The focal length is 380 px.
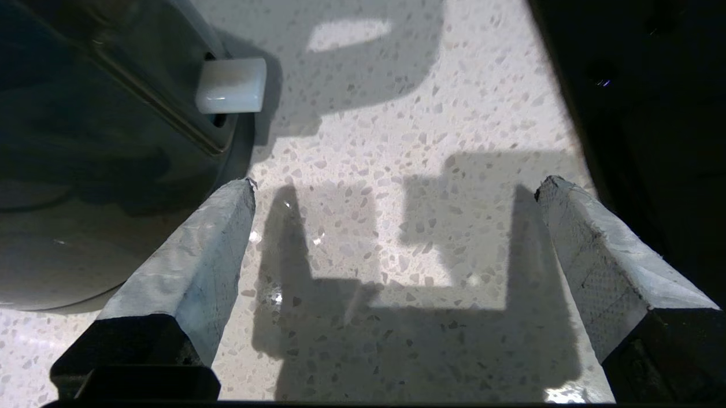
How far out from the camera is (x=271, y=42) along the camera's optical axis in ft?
0.576

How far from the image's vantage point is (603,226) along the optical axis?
94 mm

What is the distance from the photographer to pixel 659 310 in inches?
2.80

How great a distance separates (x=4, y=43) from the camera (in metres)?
0.068

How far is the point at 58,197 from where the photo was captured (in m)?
0.091

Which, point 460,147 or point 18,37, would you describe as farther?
point 460,147

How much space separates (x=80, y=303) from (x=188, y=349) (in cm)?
9.1

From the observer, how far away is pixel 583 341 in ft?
0.393

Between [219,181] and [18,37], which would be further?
[219,181]

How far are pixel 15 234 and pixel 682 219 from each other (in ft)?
0.644

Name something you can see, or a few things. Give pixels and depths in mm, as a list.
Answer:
- electric kettle [103,117]: 89 mm

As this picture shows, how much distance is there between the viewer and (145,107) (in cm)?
9.6

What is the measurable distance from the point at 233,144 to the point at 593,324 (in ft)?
0.433

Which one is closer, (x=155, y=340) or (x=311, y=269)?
(x=155, y=340)

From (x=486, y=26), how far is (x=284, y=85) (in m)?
0.092

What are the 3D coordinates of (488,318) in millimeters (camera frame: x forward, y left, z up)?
(126, -43, -39)

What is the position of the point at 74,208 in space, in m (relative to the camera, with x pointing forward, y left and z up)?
(0.097, 0.075, -0.001)

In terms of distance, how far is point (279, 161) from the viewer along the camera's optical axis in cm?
15.6
